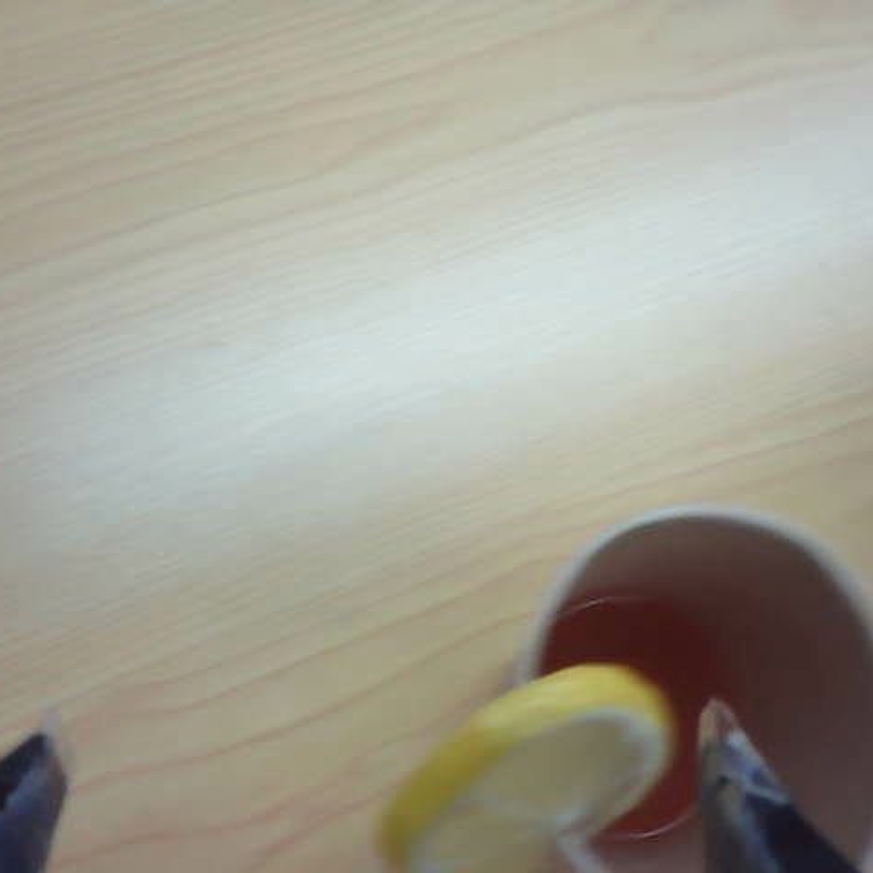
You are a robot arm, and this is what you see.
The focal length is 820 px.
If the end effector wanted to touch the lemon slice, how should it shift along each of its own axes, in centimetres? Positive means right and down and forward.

[2.1, 2.9, 2.4]

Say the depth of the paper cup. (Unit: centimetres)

16.4

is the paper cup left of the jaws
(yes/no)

No

